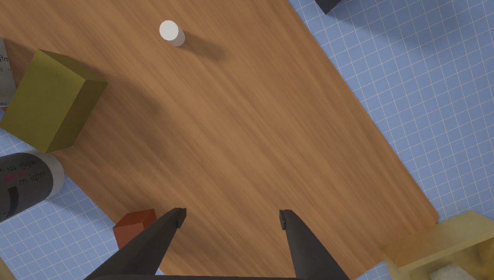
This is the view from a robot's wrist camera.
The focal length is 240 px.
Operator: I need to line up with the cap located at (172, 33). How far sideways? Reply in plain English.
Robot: Roughly 5.5 cm to the left.
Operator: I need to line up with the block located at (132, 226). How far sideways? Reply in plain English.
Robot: Roughly 10.0 cm to the left.
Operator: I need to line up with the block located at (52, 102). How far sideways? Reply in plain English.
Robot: Roughly 15.5 cm to the left.
